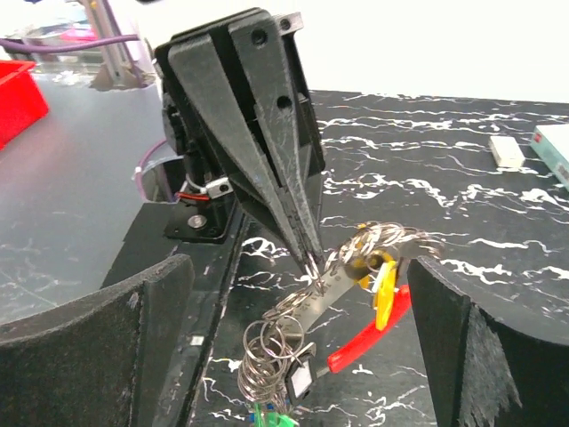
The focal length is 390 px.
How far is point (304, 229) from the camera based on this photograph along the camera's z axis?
0.602 feet

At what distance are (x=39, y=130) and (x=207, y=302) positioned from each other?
0.443 metres

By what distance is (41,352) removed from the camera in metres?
0.071

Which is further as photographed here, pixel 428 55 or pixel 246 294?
pixel 428 55

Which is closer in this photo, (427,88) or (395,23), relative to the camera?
(395,23)

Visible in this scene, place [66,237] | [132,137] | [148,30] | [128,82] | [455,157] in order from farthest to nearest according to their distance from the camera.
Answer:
1. [128,82]
2. [132,137]
3. [455,157]
4. [66,237]
5. [148,30]

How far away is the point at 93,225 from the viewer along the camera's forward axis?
0.465 m

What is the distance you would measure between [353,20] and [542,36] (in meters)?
0.307

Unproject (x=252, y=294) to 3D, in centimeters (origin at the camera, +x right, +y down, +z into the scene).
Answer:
(-3.0, 7.9, 38.1)

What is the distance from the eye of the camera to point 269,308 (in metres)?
0.369

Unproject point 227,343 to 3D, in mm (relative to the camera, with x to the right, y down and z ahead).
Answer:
(-50, 115, 345)

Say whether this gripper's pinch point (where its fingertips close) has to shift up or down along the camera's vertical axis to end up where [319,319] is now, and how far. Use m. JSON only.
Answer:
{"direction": "down", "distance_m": 0.079}

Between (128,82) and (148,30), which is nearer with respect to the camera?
(148,30)

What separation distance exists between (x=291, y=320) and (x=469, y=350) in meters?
0.113

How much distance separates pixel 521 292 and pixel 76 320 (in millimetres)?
397

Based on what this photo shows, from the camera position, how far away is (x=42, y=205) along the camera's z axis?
0.497 m

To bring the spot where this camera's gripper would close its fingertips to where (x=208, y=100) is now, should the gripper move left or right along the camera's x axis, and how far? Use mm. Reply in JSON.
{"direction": "left", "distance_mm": 41}

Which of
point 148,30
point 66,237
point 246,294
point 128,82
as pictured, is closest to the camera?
point 148,30

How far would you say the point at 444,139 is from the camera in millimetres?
560

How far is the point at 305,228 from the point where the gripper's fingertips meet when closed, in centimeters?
3.7

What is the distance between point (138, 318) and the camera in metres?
0.107

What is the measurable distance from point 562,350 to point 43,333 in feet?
0.300

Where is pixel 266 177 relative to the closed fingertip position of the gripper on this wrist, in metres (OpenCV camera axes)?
(-0.014, -0.036, 0.038)

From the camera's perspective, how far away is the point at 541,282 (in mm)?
368

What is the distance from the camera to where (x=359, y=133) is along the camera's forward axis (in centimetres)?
58.0

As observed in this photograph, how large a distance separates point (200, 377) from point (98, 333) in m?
0.267

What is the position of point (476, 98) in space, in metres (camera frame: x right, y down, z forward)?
(0.335, -0.201, 0.645)
